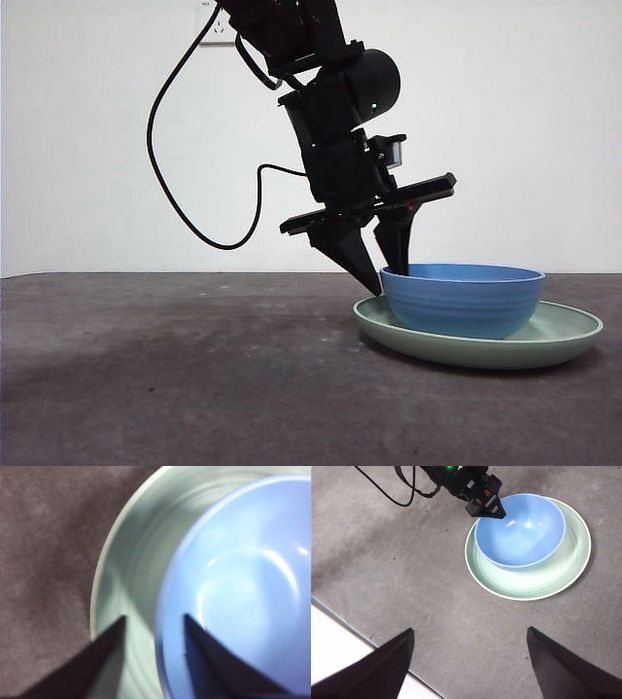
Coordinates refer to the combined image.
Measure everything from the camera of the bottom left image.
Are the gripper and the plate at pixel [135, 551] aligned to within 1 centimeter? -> no
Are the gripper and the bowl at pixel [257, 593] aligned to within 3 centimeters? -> no
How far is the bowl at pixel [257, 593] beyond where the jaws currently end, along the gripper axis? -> Close to 1.5 inches.
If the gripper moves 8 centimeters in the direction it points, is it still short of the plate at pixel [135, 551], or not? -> no
